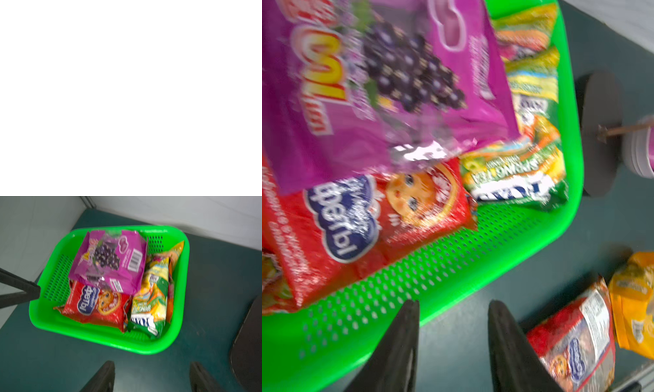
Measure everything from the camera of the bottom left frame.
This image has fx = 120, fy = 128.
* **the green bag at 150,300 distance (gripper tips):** 161 millimetres.
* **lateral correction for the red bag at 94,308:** Left.
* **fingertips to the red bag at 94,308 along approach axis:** 210 millimetres.
